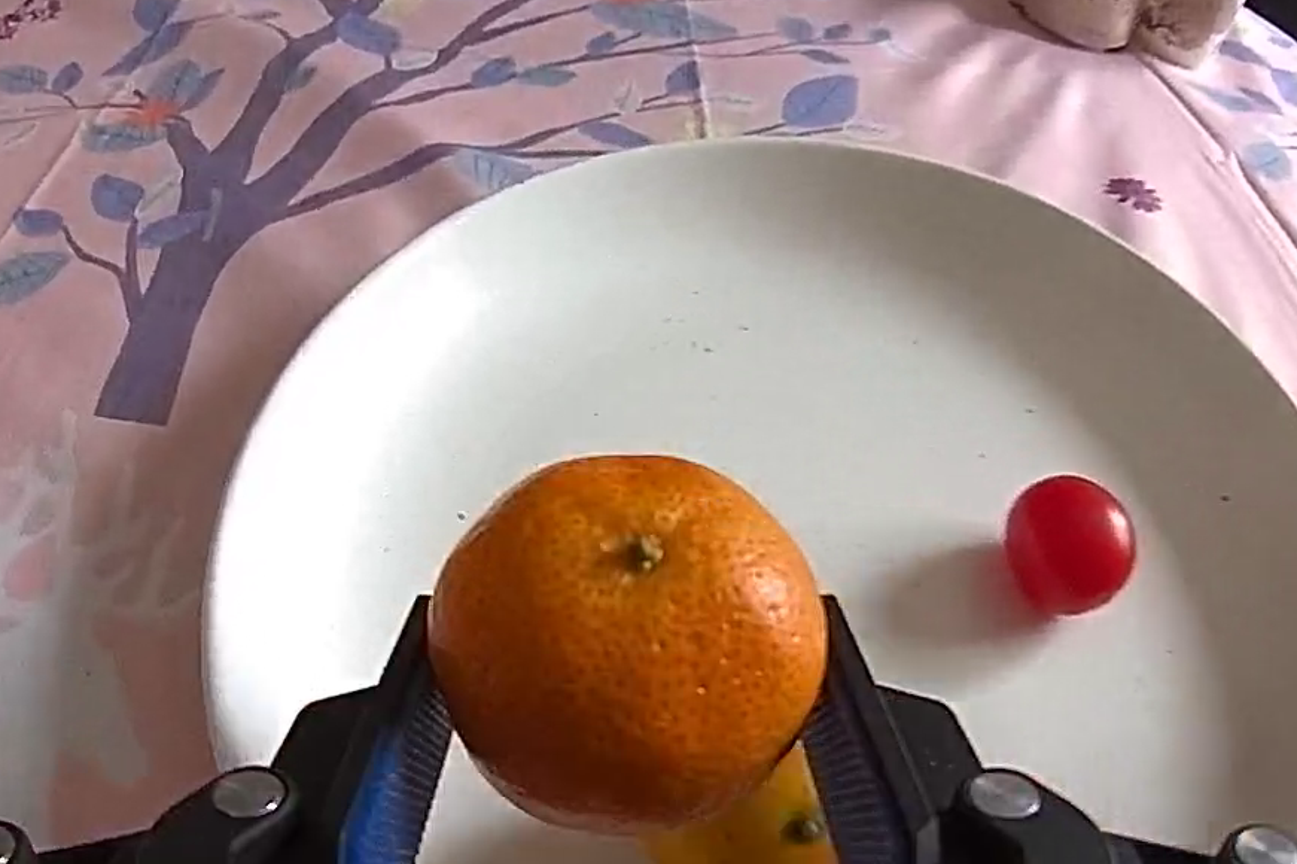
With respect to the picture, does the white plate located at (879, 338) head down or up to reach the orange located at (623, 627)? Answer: down
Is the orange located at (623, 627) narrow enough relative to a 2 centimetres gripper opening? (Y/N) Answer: N
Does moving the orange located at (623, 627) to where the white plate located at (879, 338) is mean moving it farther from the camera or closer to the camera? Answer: farther
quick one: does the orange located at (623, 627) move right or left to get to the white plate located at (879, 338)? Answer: right
